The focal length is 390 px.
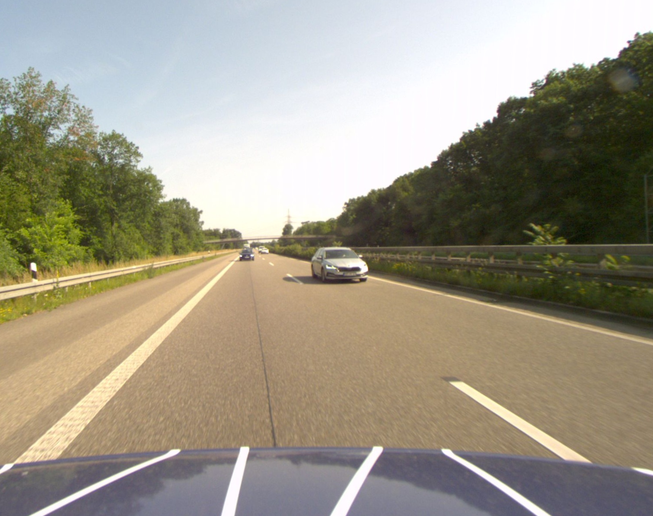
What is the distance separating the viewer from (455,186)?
86679 millimetres

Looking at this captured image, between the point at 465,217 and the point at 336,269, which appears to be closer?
the point at 336,269

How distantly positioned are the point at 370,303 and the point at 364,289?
365 cm

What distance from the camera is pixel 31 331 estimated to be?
7417mm

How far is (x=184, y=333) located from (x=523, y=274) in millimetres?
9278

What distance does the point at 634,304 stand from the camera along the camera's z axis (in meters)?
8.93

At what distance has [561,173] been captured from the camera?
2201 inches

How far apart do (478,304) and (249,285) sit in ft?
30.0

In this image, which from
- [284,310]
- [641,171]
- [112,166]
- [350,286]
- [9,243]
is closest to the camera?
[284,310]

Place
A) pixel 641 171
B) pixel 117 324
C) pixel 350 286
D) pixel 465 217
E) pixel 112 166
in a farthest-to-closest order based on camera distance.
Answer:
pixel 465 217
pixel 112 166
pixel 641 171
pixel 350 286
pixel 117 324

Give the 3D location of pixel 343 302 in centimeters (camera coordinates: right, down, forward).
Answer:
(33, 127, 1161)

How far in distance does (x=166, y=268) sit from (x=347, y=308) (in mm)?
18978

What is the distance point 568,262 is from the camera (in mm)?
10545

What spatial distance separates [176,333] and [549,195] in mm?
62616

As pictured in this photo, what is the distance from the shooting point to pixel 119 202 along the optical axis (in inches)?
2464

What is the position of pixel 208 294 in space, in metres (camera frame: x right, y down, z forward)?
(-4.42, 1.33, 13.87)

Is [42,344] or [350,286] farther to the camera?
[350,286]

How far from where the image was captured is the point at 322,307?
10779 millimetres

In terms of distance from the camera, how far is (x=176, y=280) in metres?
20.0

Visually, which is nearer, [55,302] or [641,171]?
[55,302]

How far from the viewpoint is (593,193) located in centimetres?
5387

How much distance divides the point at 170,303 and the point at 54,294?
3692mm

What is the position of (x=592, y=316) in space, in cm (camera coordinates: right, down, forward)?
(497, 112, 896)
